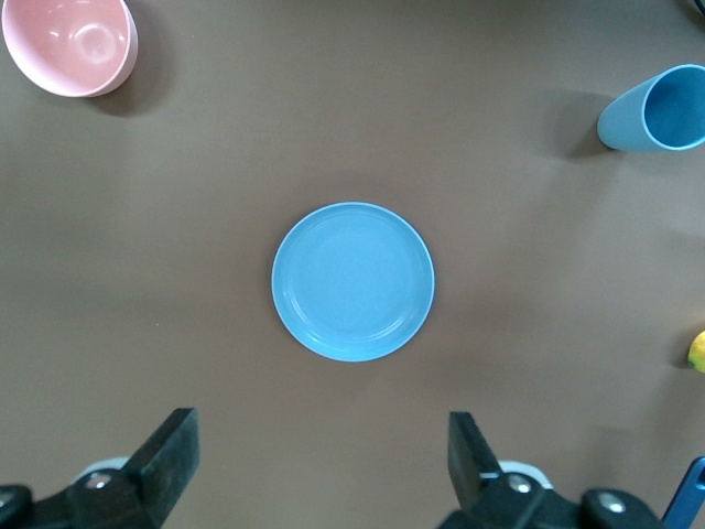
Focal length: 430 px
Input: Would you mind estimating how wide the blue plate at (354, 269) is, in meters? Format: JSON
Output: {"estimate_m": 0.199}
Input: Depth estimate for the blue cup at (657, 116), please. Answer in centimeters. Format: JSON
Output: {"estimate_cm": 47.5}
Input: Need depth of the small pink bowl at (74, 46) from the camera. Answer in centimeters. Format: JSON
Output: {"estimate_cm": 49.0}
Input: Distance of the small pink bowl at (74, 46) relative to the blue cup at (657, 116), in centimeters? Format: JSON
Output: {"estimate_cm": 67.1}
